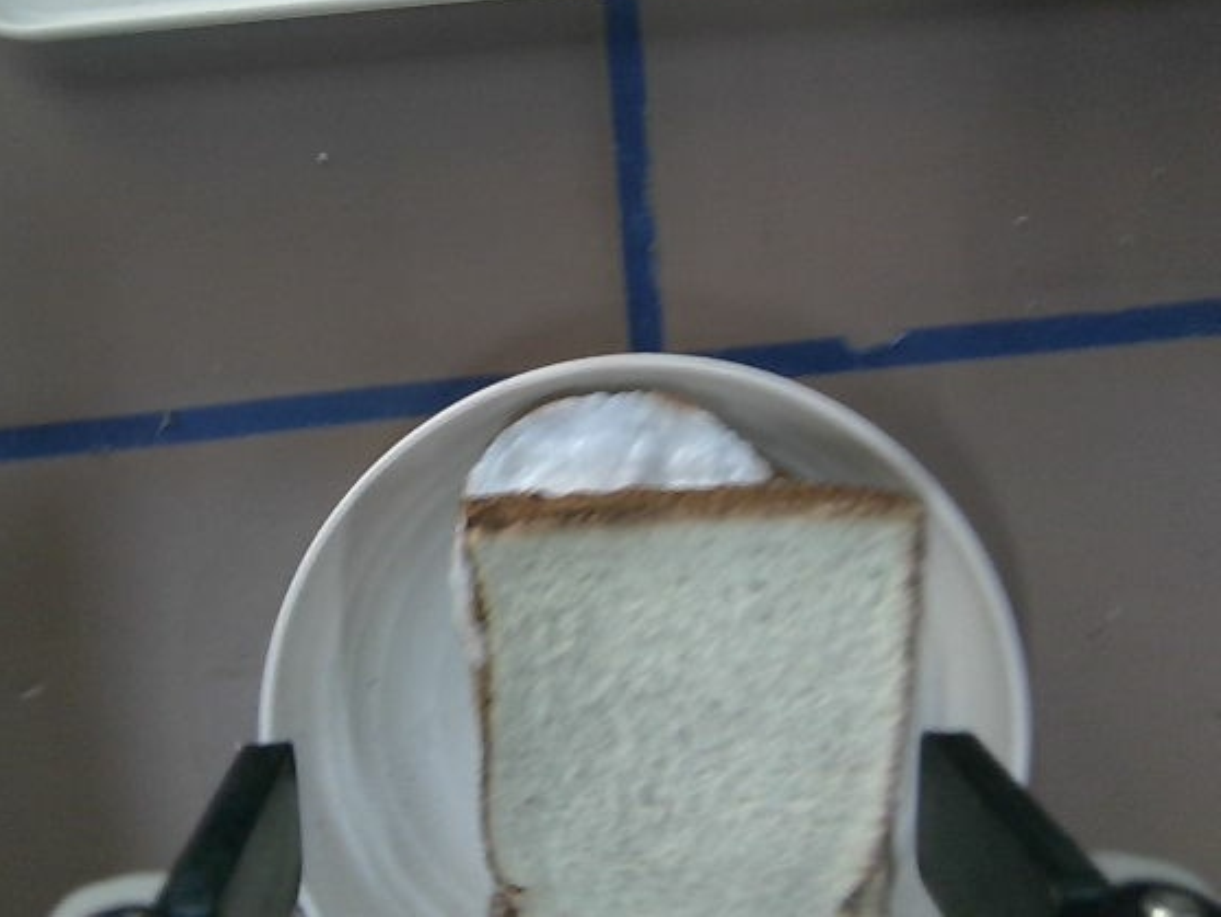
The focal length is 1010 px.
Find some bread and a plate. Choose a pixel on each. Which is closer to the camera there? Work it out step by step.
Bread: pixel (692, 666), depth ≈ 24.2 cm
Plate: pixel (368, 686), depth ≈ 28.5 cm
Comparison: 24.2 < 28.5
Closer: bread
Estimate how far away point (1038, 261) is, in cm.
27.5
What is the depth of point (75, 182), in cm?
29.1
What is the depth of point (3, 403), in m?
0.297
